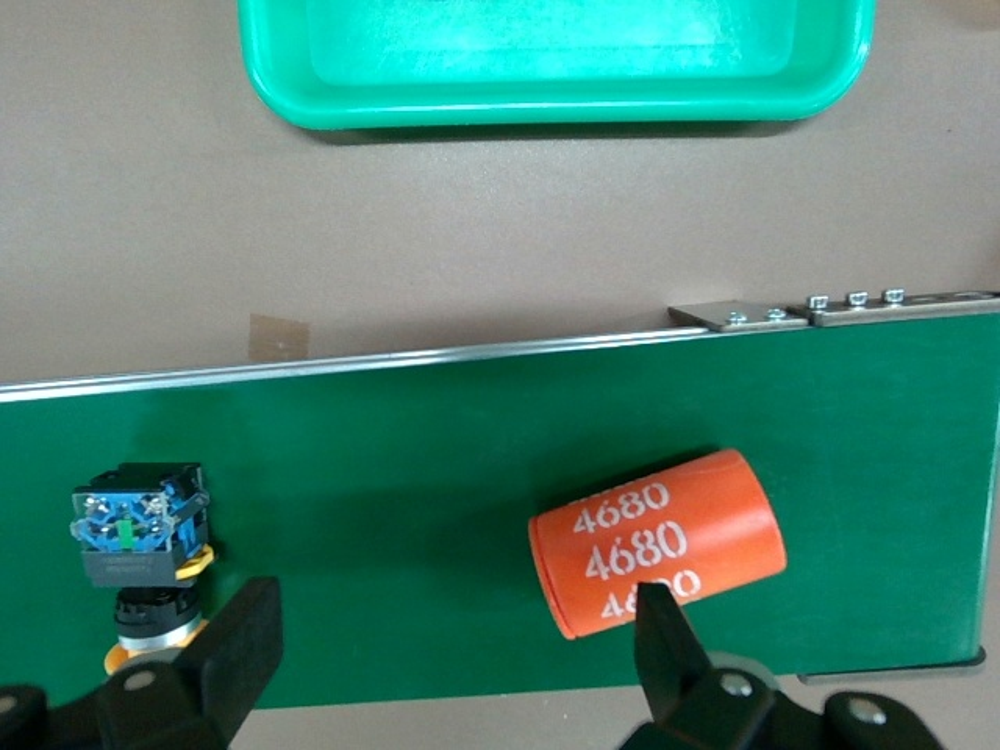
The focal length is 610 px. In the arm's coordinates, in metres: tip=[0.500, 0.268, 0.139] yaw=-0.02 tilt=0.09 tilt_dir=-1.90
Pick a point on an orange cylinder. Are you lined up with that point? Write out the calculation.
Orange cylinder: at (692, 527)
Going straight down, the gripper lands at: (479, 492)
Gap right in the picture ≈ 0.074 m
Gap up in the picture ≈ -0.001 m
Picture right, in the arm's axes = (cos(yaw), sin(yaw)) = (cos(-0.02), sin(-0.02)) = (1.000, -0.020)
Picture up, in the arm's axes = (-sin(yaw), cos(yaw)) = (0.020, 1.000)
Move = gap right × picture right + gap up × picture up = 0.074 × (1.000, -0.020) + (-0.001) × (0.020, 1.000) = (0.074, -0.002) m
Goal = tip + move = (0.500, 0.268) + (0.074, -0.002) = (0.574, 0.266) m
Distance to move = √(0.074² + (-0.002)²) = 0.074 m
Lined up (within 0.02 m)? 0.074 ≥ 0.02, so no
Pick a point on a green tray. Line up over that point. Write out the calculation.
Green tray: at (332, 63)
Going straight down, the gripper lands at: (479, 492)
Gap right in the picture ≈ -0.066 m
Gap up in the picture ≈ 0.175 m
Picture right, in the arm's axes = (cos(yaw), sin(yaw)) = (cos(-0.02), sin(-0.02)) = (1.000, -0.020)
Picture up, in the arm's axes = (-sin(yaw), cos(yaw)) = (0.020, 1.000)
Move = gap right × picture right + gap up × picture up = -0.066 × (1.000, -0.020) + 0.175 × (0.020, 1.000) = (-0.062, 0.176) m
Goal = tip + move = (0.500, 0.268) + (-0.062, 0.176) = (0.438, 0.444) m
Distance to move = √((-0.062)² + 0.176²) = 0.187 m
Lined up before the move (within 0.02 m)? 0.187 ≥ 0.02, so no
